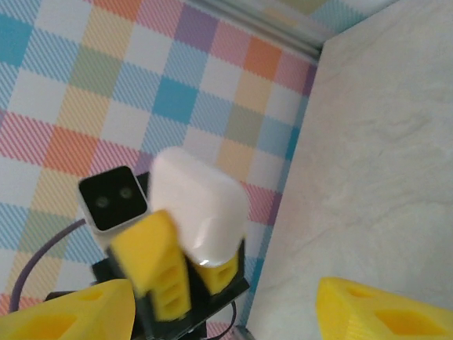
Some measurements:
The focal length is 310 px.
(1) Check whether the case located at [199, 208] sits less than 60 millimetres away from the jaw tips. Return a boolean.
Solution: true
